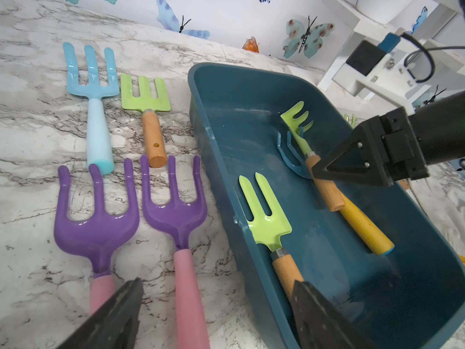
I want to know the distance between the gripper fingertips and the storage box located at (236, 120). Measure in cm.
27.9 cm.
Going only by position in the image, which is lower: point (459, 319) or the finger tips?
Point (459, 319).
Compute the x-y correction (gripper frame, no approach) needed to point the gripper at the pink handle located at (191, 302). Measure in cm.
2.1 cm left and 7.1 cm down.
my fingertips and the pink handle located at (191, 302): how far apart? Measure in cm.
8.4 cm.
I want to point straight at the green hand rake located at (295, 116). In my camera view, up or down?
Up.
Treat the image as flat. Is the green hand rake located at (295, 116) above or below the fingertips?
Above.
